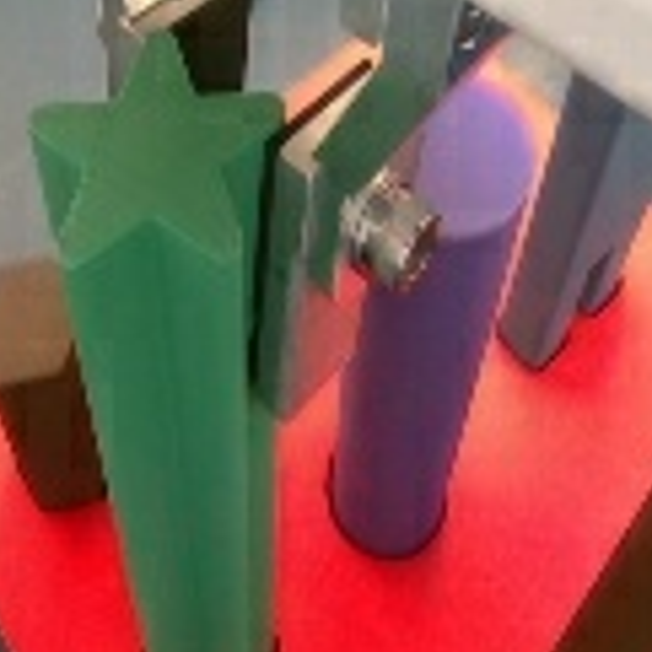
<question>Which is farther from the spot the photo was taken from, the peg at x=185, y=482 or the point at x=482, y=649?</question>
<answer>the point at x=482, y=649</answer>
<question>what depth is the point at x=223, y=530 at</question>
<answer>roughly 0.143 m</answer>
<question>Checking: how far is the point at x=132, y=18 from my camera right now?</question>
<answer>roughly 0.128 m</answer>
